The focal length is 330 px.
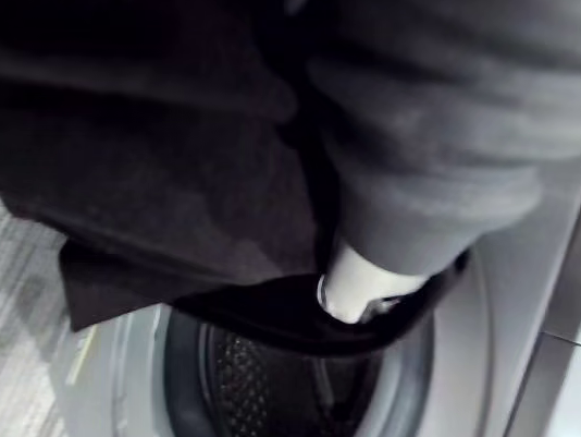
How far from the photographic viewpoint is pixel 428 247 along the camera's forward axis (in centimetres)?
7.2

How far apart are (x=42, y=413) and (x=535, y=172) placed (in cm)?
81.1

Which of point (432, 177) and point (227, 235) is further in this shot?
point (227, 235)

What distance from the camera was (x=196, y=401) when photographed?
1.201ft

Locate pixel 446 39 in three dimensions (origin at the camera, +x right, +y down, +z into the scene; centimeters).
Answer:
(2.5, -2.9, 5.1)

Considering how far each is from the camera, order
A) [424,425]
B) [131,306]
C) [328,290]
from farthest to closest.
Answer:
[424,425], [131,306], [328,290]

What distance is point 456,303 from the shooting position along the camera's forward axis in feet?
0.630

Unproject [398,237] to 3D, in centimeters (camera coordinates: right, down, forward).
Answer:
(2.4, 0.4, 7.2)

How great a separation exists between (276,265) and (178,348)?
13.41 inches

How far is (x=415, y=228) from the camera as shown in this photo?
69 millimetres

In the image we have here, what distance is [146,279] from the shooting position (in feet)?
0.418

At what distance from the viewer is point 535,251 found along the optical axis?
0.563ft

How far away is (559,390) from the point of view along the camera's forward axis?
151 mm

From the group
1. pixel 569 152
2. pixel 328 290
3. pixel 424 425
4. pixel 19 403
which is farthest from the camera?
pixel 19 403

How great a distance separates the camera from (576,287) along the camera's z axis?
15.7 centimetres

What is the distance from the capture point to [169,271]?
0.121 meters

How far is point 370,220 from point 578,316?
15.4cm

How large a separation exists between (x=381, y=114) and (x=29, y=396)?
2.535 ft

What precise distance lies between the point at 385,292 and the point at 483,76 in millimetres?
56

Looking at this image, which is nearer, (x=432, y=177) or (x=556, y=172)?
(x=432, y=177)

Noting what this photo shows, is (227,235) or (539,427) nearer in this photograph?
(227,235)

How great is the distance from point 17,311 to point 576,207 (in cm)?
71.5

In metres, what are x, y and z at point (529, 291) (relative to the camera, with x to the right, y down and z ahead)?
(0.128, 0.039, 0.169)
